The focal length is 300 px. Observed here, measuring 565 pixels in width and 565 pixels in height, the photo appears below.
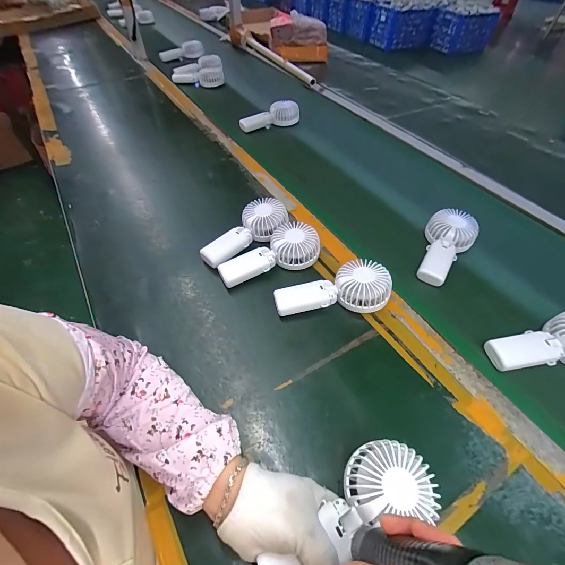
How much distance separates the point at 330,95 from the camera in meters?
1.00

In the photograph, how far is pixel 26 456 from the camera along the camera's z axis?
0.19 m

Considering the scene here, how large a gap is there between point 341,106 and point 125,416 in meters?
0.99

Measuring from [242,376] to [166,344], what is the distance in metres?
0.12

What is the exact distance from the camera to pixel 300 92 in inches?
39.26

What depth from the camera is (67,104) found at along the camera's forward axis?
0.91m

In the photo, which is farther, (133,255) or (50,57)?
(50,57)

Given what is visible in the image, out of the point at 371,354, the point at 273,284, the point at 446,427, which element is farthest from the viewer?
the point at 273,284

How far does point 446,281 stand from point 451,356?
0.466 ft

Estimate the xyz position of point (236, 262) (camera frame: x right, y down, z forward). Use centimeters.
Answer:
(-7.8, -3.4, 51.9)

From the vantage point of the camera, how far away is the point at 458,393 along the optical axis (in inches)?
16.06

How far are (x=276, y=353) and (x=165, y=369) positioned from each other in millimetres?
154

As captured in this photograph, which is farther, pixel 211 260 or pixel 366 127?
pixel 366 127

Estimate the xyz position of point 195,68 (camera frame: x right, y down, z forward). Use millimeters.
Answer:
(-303, -742, 1056)

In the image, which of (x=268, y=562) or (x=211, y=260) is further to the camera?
(x=211, y=260)

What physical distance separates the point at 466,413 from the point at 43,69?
1.80m

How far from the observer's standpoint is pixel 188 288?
0.51 metres

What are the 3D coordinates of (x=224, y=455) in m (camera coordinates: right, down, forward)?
(-0.055, 0.167, 0.293)

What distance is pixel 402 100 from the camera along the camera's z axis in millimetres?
1002

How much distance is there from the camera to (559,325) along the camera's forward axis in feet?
1.47

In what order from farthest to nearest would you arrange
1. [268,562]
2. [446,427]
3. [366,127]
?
[366,127]
[446,427]
[268,562]

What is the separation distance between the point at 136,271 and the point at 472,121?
3.326ft

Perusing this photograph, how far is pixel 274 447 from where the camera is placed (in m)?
0.36
